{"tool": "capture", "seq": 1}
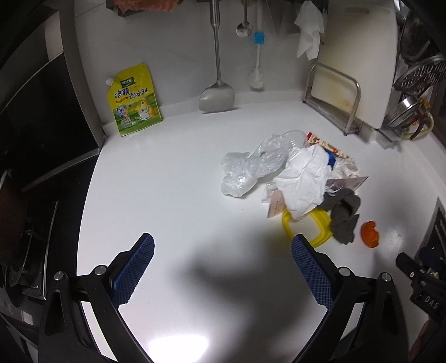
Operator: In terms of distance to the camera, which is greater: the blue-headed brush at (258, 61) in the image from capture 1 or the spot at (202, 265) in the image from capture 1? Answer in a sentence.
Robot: The blue-headed brush at (258, 61) in the image from capture 1 lies farther out.
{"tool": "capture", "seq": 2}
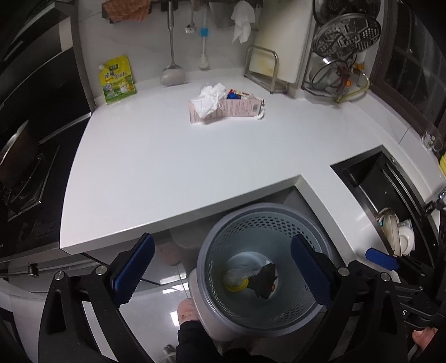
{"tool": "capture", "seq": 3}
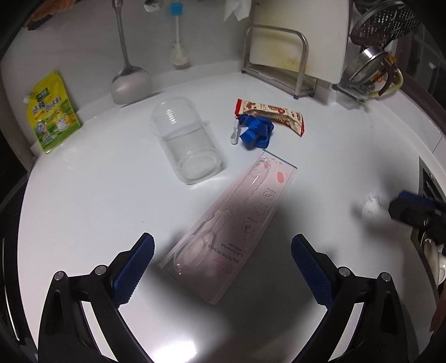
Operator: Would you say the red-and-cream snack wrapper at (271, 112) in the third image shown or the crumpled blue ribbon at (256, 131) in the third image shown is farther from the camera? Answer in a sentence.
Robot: The red-and-cream snack wrapper is deeper.
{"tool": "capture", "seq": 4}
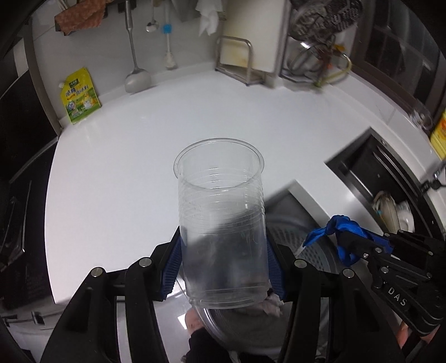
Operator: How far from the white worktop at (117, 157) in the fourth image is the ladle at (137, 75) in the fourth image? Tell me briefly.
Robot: ~323 mm
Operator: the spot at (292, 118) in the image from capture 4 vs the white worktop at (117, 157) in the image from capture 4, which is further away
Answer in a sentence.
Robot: The spot at (292, 118) in the image from capture 4 is farther.
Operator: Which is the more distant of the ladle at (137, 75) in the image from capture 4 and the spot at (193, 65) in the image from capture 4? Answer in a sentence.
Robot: That would be the spot at (193, 65) in the image from capture 4.
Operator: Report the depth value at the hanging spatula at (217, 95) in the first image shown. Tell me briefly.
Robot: 378 mm or so.
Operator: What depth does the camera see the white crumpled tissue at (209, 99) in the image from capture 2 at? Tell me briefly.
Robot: Depth: 353 mm.
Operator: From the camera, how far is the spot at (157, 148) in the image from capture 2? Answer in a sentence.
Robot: It's about 339 mm away.
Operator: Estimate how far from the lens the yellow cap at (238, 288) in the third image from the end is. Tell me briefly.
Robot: Around 451 mm.
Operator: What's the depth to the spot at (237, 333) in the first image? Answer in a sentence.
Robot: That's 140 mm.
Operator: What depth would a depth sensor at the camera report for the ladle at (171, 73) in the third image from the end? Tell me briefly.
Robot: Maybe 504 mm.
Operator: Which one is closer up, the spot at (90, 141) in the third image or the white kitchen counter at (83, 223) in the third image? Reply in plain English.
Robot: The white kitchen counter at (83, 223) in the third image, by the look of it.
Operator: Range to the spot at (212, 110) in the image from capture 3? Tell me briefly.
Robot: Approximately 292 mm.
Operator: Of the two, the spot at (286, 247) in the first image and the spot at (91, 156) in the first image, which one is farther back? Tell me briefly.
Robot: The spot at (91, 156) in the first image, I'd say.
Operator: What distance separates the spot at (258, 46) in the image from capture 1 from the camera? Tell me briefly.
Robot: Depth: 349 mm.
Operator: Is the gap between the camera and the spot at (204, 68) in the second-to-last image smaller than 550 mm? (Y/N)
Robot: Y.
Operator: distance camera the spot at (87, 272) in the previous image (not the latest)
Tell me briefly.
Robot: About 122 mm.
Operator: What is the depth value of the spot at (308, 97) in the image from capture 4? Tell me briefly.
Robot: 510 mm, roughly.
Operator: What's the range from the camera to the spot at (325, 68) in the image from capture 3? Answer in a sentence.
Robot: It's about 242 mm away.
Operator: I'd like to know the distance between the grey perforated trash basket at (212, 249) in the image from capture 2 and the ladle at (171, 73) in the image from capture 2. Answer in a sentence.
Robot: That's roughly 591 mm.
